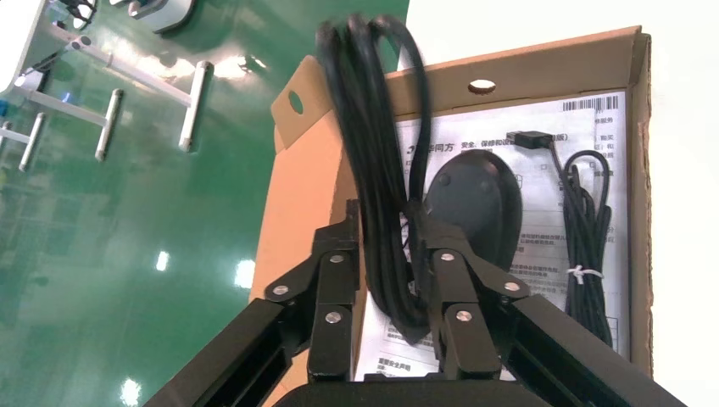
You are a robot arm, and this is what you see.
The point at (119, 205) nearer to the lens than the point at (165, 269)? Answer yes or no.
No.
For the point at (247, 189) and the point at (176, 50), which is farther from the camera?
The point at (176, 50).
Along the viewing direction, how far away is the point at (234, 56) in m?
1.68 m.
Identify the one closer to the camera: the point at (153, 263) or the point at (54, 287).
The point at (153, 263).
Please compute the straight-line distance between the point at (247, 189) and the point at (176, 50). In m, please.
1.04 m.
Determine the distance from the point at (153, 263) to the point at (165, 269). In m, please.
0.09 m.
